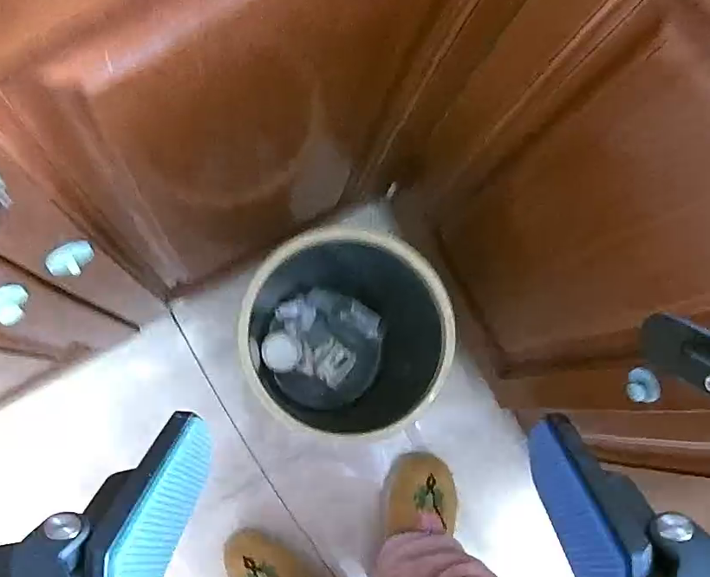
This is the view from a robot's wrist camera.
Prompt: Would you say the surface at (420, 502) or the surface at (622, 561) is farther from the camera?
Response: the surface at (420, 502)

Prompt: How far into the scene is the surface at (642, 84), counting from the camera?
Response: 0.299 m

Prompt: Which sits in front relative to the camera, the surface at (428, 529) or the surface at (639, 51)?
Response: the surface at (639, 51)

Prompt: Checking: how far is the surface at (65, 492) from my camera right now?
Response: 0.718 m

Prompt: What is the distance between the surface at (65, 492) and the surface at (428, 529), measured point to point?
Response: 0.578 m

